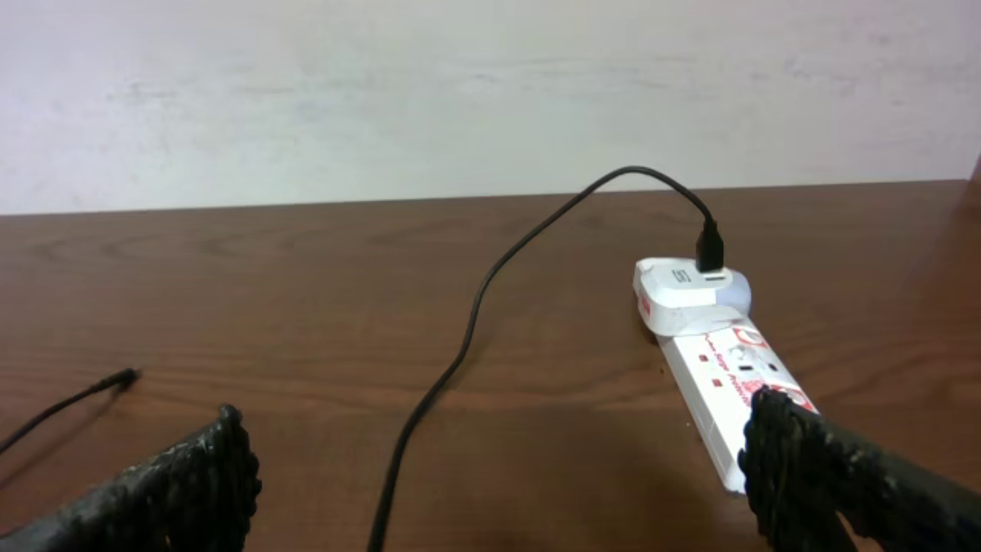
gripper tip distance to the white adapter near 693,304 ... 26.3 cm
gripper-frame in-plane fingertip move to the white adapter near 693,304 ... right 13.3 cm, then down 8.0 cm
